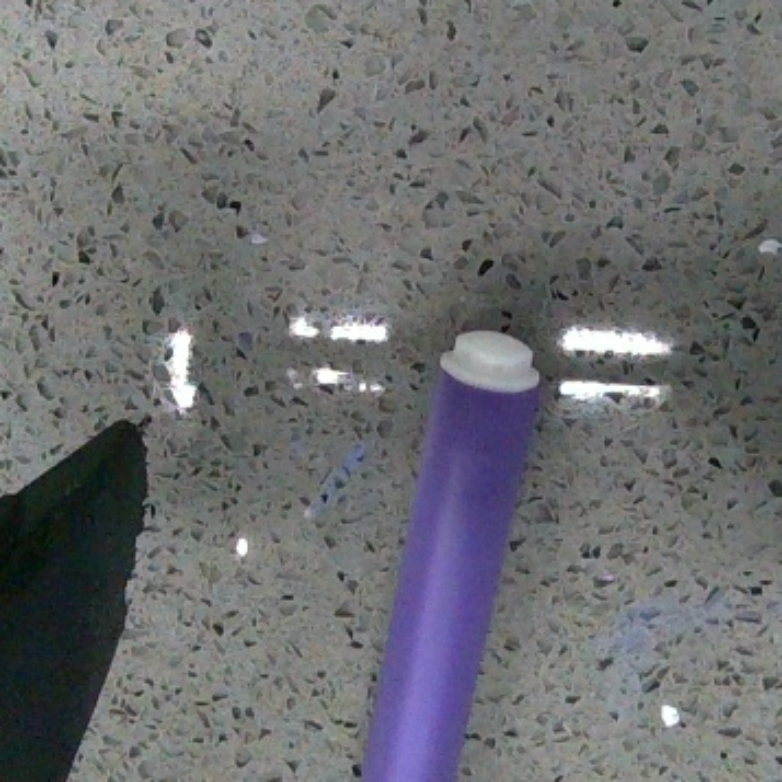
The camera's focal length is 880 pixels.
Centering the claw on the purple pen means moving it 4 mm left and 31 mm down.
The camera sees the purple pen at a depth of 127 mm.
